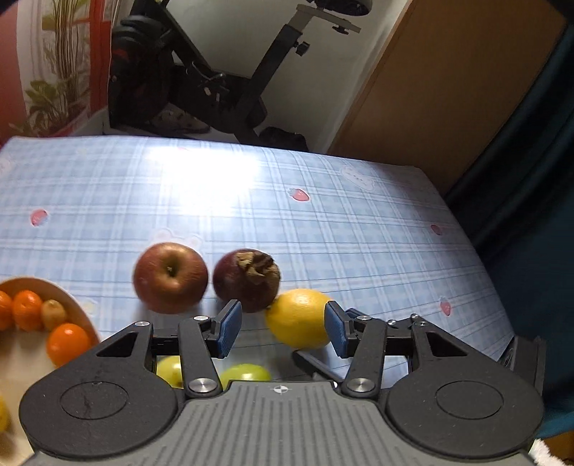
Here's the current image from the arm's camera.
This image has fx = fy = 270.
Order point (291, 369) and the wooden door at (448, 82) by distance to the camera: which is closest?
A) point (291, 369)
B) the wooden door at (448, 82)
A
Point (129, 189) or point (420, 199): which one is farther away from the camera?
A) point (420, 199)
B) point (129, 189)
A
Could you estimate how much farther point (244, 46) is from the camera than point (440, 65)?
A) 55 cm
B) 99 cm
A
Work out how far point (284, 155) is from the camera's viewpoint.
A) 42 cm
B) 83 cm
A
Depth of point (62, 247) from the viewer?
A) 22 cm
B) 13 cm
A
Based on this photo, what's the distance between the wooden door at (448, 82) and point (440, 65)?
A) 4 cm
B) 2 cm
A
